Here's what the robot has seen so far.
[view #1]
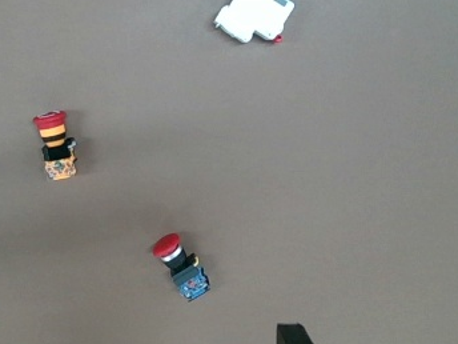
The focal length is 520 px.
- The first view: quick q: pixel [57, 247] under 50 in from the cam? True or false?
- true
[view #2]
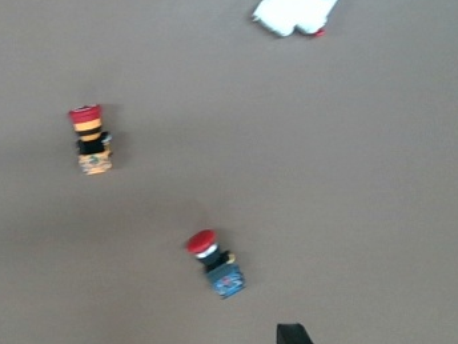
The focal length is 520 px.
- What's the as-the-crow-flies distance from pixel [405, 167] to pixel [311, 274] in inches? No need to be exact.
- 7 in
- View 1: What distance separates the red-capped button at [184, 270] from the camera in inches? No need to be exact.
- 25 in
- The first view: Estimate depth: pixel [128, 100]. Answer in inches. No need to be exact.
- 24 in
